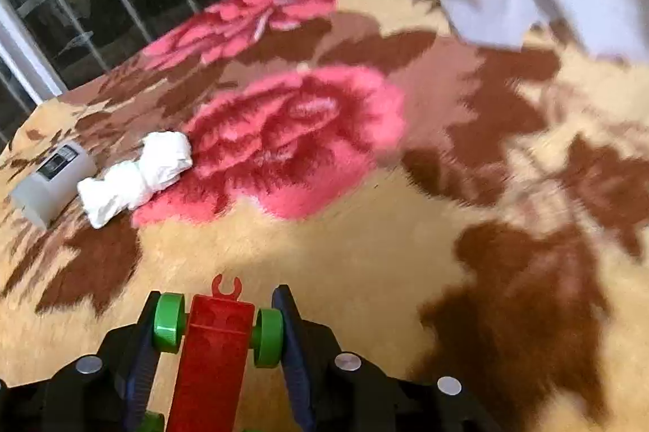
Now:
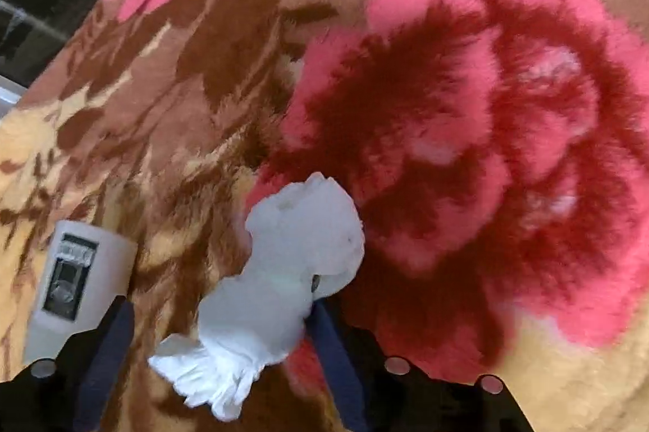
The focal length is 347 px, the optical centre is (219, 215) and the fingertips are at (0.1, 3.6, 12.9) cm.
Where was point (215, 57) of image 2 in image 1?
[176, 99]
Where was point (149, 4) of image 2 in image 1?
[163, 65]
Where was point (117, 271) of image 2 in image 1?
[81, 172]
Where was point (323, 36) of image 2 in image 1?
[223, 95]
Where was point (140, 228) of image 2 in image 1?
[102, 165]
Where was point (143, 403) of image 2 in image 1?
[57, 244]
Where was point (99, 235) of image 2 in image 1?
[82, 151]
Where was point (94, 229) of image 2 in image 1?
[80, 148]
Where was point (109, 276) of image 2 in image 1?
[76, 171]
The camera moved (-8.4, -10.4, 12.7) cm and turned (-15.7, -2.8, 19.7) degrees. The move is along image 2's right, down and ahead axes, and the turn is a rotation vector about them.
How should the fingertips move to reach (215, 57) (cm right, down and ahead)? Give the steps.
Same point in image 1: (176, 99)
Lens distortion: too large to triangulate
Estimated depth ≈ 18.8 cm
Right of the camera ≈ -0.2 cm
Down from the camera ≈ -9.3 cm
Offset = (right, down, depth) - fingertips = (-0.2, -9.3, 18.8) - (0.1, 3.6, 12.9) = (-0.3, -12.9, 5.9) cm
Between the fingers? no
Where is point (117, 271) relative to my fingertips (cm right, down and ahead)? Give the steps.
Same point in image 1: (81, 172)
Lens distortion: small
Without the rotation = (81, 172) rotated by (15.7, 2.8, -19.7) degrees = (70, 123)
Shift in y = 123 - 271 = -148 px
Pixels from centre = 123 - 215 = -92 px
Depth = (focal length * move down - pixels from centre * move ahead) / shift = (347 * (-10.4) - (-92) * 12.7) / (-148) = (-3608.8 - (-1168.4)) / (-148) = -2440.4 / (-148) = 16.5 cm
Right of the camera ≈ -5.1 cm
Down from the camera ≈ 2.8 cm
Offset = (right, down, depth) - fingertips = (-5.1, 2.8, 16.5) - (0.1, 3.6, 12.9) = (-5.2, -0.8, 3.6) cm
Between the fingers? no
